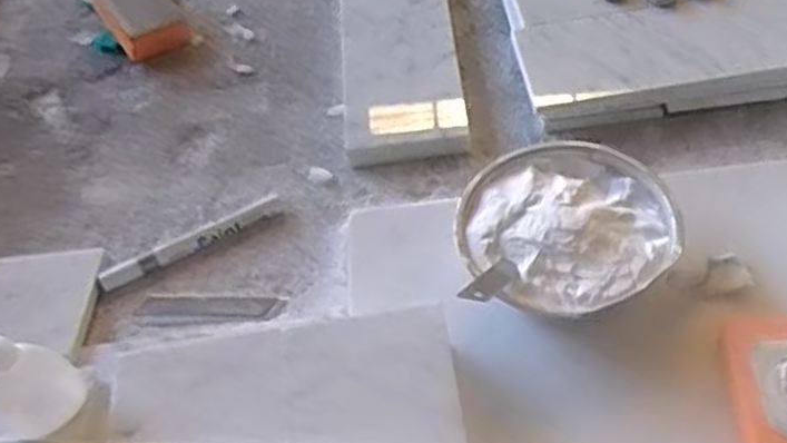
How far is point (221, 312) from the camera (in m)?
0.606
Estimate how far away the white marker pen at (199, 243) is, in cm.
63.8
